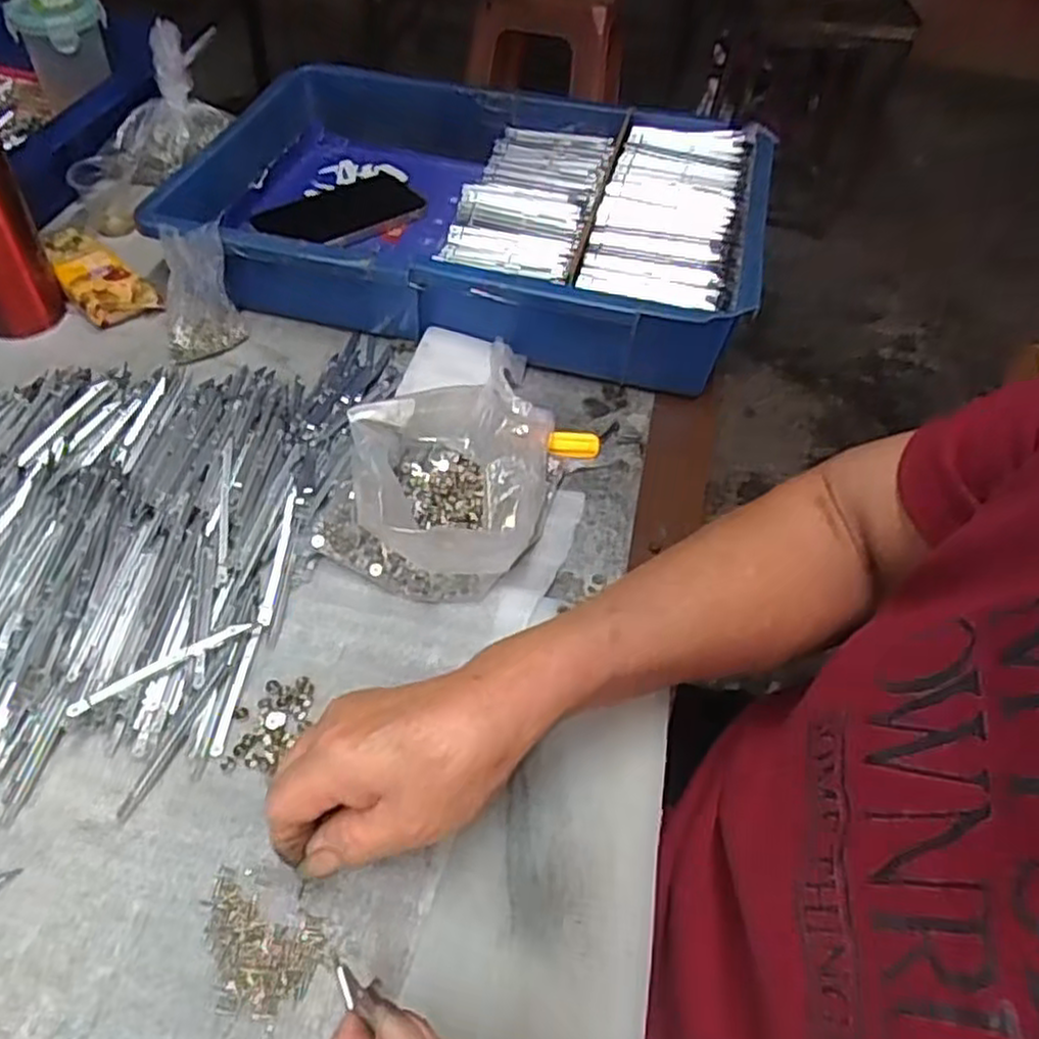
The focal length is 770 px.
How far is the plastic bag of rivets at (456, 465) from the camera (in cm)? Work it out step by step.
Edges: (481, 342), (416, 600)
Physical size ≈ 15.3 cm
Size in pixels = √((481 - 416)² + (600 - 342)²) = 266 px
Depth = focal length × physical size / size in pixels = 770 × 15.3 / 266 = 44.3 cm
